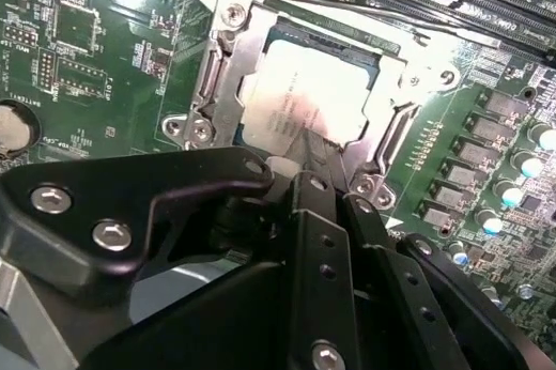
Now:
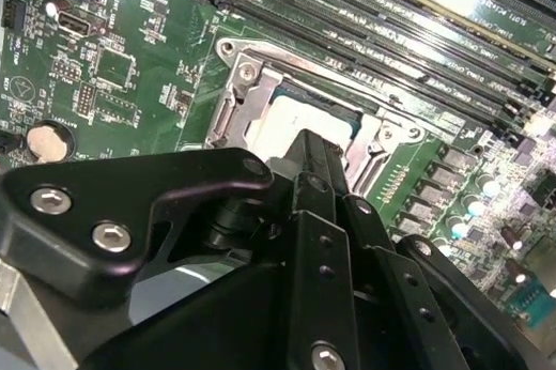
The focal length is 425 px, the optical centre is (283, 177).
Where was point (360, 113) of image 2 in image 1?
[378, 56]
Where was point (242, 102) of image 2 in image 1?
[230, 53]
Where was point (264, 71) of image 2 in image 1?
[254, 10]
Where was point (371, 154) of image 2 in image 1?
[395, 109]
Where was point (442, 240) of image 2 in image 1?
[489, 212]
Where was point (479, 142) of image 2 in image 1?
[530, 83]
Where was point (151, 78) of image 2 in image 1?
[120, 36]
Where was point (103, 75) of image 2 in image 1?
[63, 37]
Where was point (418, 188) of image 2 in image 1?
[456, 149]
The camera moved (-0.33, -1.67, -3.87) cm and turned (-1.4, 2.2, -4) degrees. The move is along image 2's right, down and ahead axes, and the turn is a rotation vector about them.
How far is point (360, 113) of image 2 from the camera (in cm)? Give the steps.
Match in image 1: (378, 56)
Lens distortion: small
With the camera's turn undone = (378, 56) rotated by (1.4, -2.2, 4) degrees = (370, 52)
Disparity in y = 52 - 113 = -61 px
Pixels from centre = 52 - 177 = -125 px
Depth = (focal length * move down - pixels from centre * move ahead) / disparity = (425 * (-1.67) - (-125) * (-3.87)) / (-61) = (-709.75 - 483.75) / (-61) = -1193.5 / (-61) = 19.6 cm
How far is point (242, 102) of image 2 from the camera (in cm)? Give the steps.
Match in image 1: (230, 53)
Lens distortion: small
With the camera's turn undone = (230, 53) rotated by (1.4, -2.2, 4) degrees = (222, 37)
Disparity in y = 37 - 102 = -65 px
Pixels from centre = 37 - 177 = -140 px
Depth = (focal length * move down - pixels from centre * move ahead) / disparity = (425 * (-1.67) - (-140) * (-3.87)) / (-65) = (-709.75 - 541.8) / (-65) = -1251.55 / (-65) = 19.3 cm
